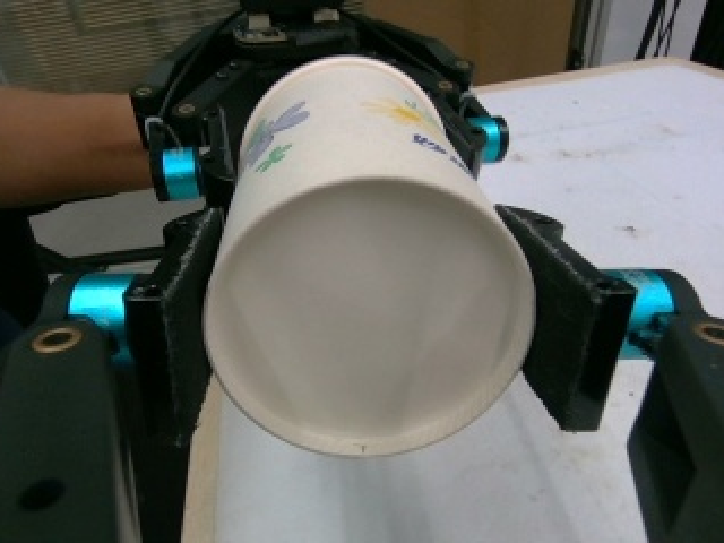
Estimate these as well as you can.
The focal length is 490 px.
### what depth is the spot at x=335, y=211 at
Answer in a sentence.
Along the camera's viewing axis, the spot at x=335, y=211 is 2.9 inches out.

### Which sits further from the lens, the spot at x=550, y=360 or the spot at x=211, y=496? Answer in a sentence.
Between the spot at x=211, y=496 and the spot at x=550, y=360, the object deeper in the scene is the spot at x=211, y=496.

### Which is closer: the spot at x=521, y=483, the spot at x=360, y=256? Answer in a sentence.
Of the spot at x=360, y=256 and the spot at x=521, y=483, the one nearer the lens is the spot at x=360, y=256.

### How far is the spot at x=84, y=48 from where the picture was taken? Answer in a sentence.
Seen from the camera, the spot at x=84, y=48 lies at a depth of 74.4 inches.

### How far away from the viewer does the spot at x=93, y=243 sit? Use a full sentence.
The distance from the camera to the spot at x=93, y=243 comes out to 59.7 inches.

### What's the spatial distance between the spot at x=211, y=496 and the spot at x=521, y=483? Answer in a sentence.
In the real scene, the spot at x=211, y=496 and the spot at x=521, y=483 are separated by 4.8 inches, point to point.

